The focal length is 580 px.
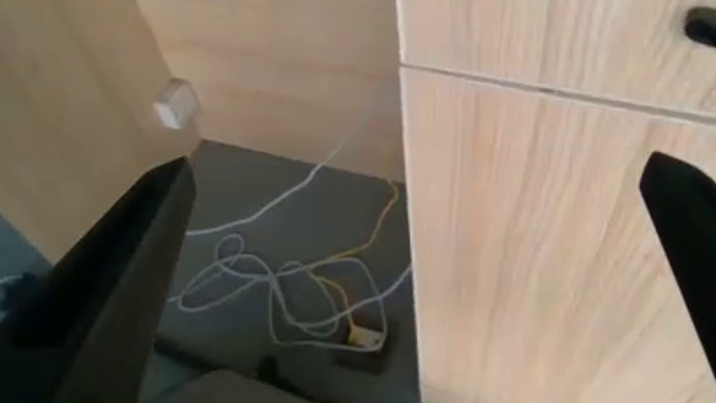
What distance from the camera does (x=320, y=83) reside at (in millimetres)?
1197

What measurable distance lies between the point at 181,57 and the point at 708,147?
1141mm

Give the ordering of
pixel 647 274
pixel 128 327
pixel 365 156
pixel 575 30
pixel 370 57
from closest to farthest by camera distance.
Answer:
pixel 128 327
pixel 575 30
pixel 647 274
pixel 370 57
pixel 365 156

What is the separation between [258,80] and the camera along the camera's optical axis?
49.33 inches

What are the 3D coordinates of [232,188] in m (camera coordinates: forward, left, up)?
(1.409, 0.296, 0.032)

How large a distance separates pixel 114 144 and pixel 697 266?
1.25 m

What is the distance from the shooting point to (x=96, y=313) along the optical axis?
8.0 cm

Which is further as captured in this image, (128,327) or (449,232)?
(449,232)

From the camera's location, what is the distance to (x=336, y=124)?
1.28 m

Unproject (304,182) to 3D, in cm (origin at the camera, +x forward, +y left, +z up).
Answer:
(138.4, 12.1, 4.4)

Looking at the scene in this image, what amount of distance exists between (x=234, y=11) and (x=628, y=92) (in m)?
0.92

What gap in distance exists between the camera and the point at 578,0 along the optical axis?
11.90 inches

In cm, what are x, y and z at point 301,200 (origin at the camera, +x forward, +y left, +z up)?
(135.8, 12.7, 0.2)

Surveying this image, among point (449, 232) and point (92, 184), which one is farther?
point (92, 184)

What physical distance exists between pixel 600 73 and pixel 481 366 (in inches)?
21.66

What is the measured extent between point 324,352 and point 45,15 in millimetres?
790

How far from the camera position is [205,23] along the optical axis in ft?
3.84

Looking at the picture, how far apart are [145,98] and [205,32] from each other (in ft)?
0.67

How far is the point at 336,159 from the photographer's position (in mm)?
1383

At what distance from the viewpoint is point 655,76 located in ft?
1.06

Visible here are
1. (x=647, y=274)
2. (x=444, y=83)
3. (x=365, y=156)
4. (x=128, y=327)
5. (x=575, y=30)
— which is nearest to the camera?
(x=128, y=327)

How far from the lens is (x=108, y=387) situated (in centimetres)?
8.3
